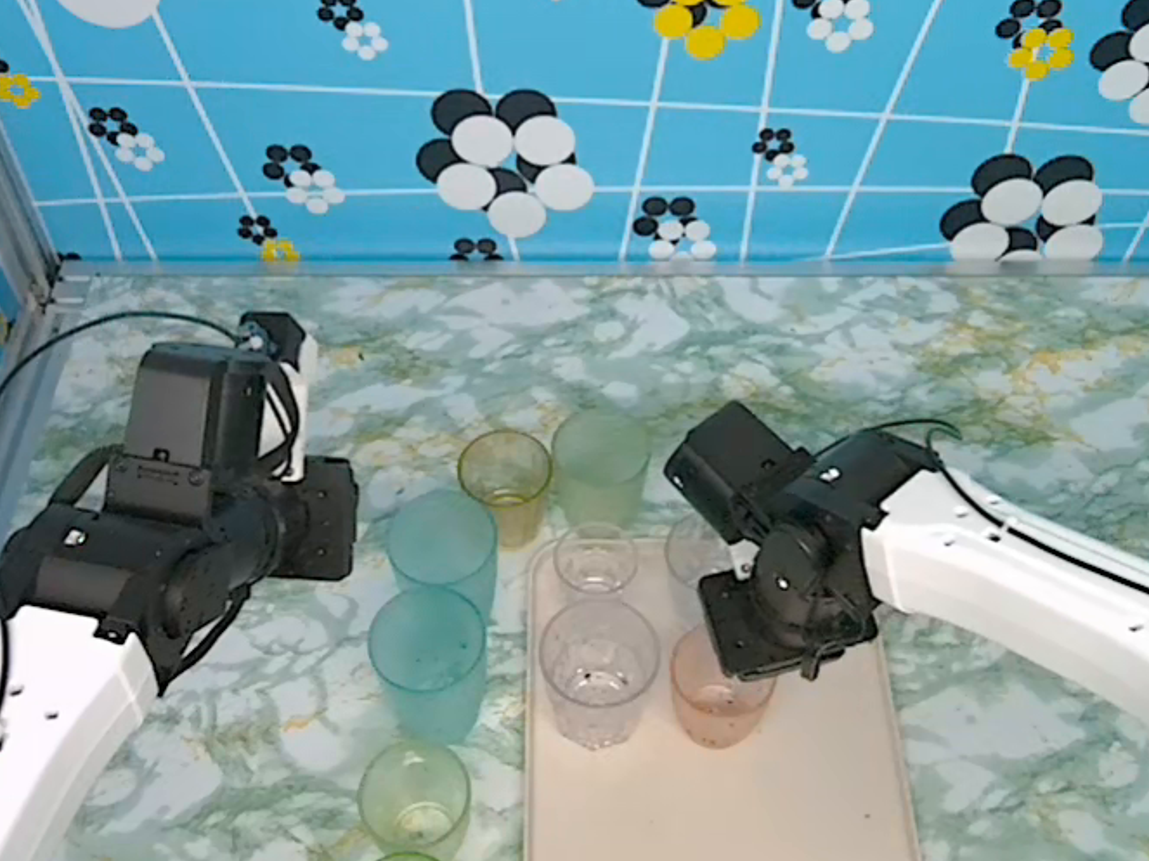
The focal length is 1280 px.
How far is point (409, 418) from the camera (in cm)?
112.0
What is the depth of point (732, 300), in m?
1.22
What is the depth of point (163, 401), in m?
0.58
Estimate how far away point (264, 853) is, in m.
0.88
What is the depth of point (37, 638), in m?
0.51
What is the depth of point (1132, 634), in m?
0.52
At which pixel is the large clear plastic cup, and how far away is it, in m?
(597, 666), 0.950 m
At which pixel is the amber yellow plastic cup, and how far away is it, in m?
(508, 470), 1.034 m
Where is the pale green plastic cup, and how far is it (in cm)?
(411, 796), 89.7 cm
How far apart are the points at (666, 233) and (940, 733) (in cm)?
54.1
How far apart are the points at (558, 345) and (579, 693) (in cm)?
35.1
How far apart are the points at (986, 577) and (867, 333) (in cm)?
62.8
